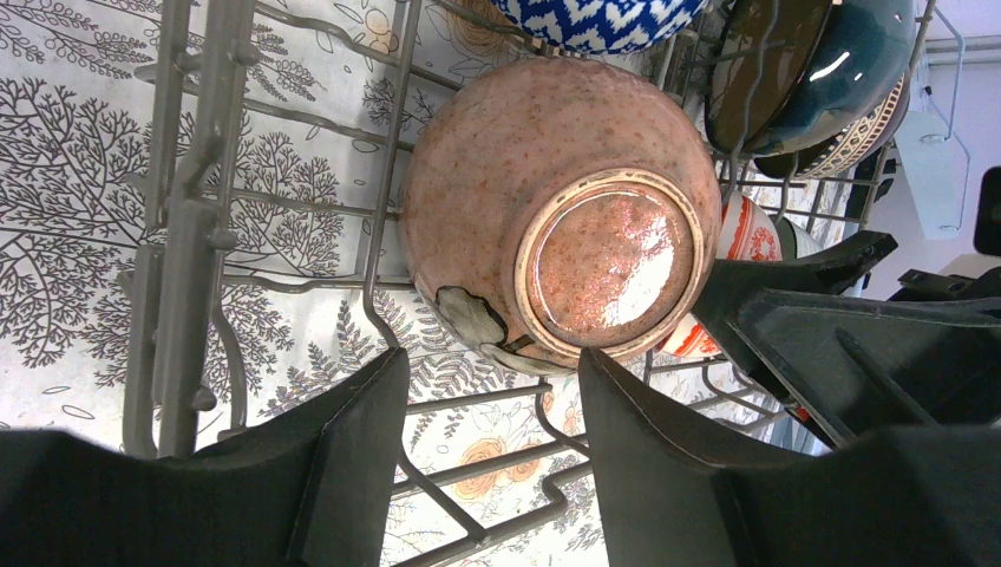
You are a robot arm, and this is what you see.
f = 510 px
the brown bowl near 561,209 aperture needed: 113 millimeters
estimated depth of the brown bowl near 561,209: 154 millimeters
